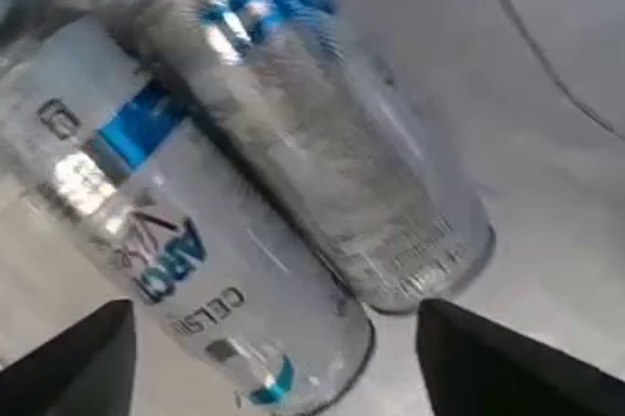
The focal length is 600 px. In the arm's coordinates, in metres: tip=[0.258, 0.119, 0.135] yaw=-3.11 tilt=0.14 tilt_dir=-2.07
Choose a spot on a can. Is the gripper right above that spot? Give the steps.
Can: at (170, 221)
Spot straight below the gripper: (244, 217)
Gap right in the image ≈ -0.024 m
Gap up in the image ≈ 0.001 m
Image right, in the arm's axes = (cos(yaw), sin(yaw)) = (cos(-3.11), sin(-3.11)) = (-1.000, -0.032)
Image up, in the arm's axes = (-sin(yaw), cos(yaw)) = (0.032, -1.000)
Move = gap right * image right + gap up * image up = -0.024 * (-1.000, -0.032) + 0.001 * (0.032, -1.000) = (0.024, 0.000) m
Goal = tip + move = (0.258, 0.119) + (0.024, 0.000) = (0.282, 0.119) m
Length of the move = sqrt(0.024^2 + 0.000^2) = 0.024 m
Lined up (within 0.02 m)? 0.024 >= 0.02, so no
